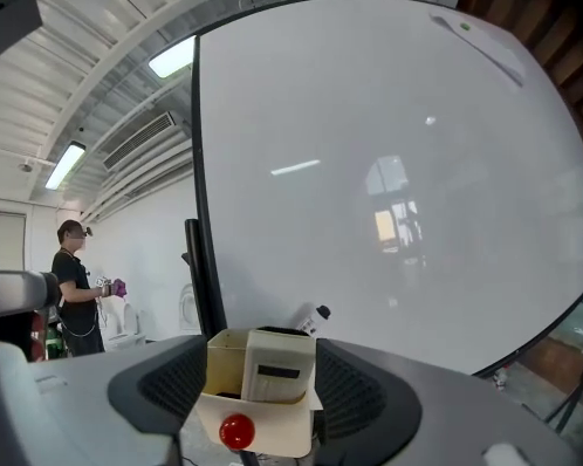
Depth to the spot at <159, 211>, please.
2.12 meters
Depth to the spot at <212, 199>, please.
0.24 meters
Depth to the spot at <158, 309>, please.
1.87 meters
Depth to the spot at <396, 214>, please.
0.21 meters
